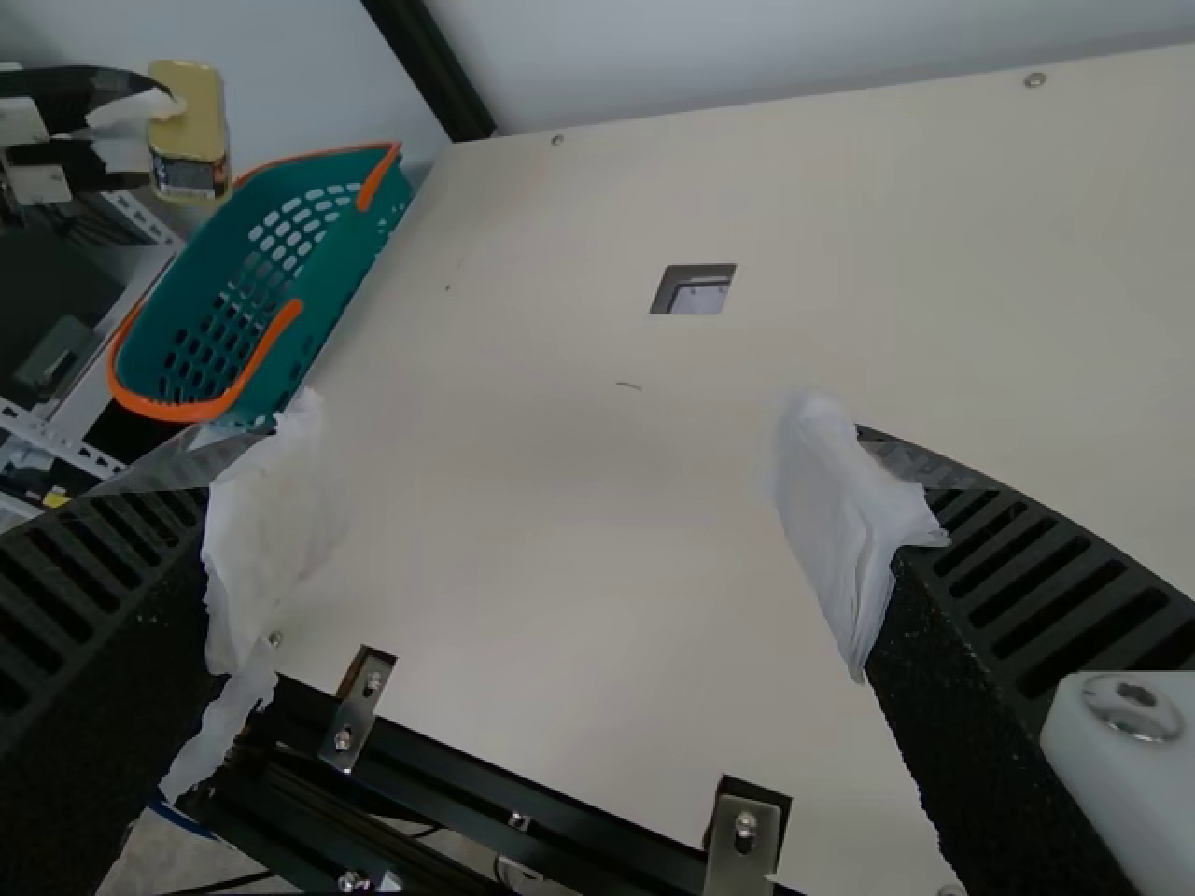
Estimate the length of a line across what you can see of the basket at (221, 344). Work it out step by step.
Physical size ~ 39.3 cm
Opposite edges: (159, 419), (385, 143)
Size in pixels = sqrt((385 - 159)**2 + (419 - 143)**2) = 357 px
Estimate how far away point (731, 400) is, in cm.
51.8
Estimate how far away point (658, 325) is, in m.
0.581
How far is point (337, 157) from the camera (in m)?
0.894
